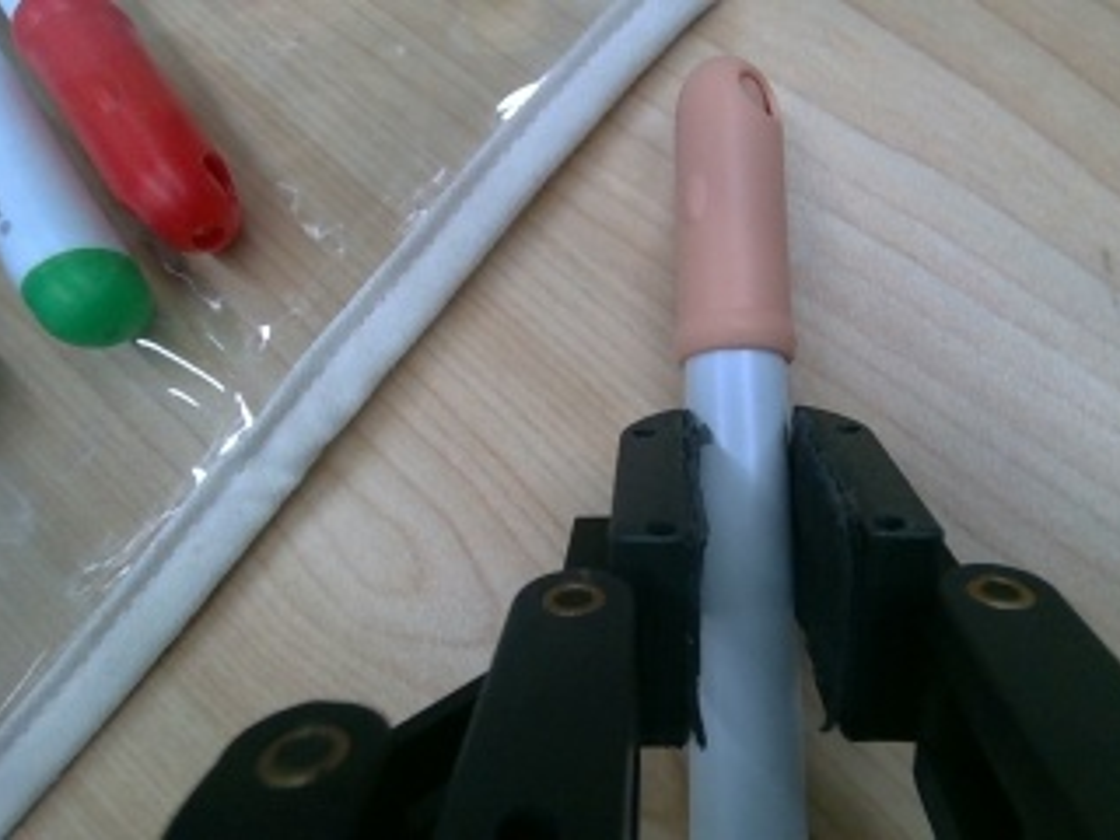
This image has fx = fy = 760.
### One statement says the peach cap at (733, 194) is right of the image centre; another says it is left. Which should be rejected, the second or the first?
the second

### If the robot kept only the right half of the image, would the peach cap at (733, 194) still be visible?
yes

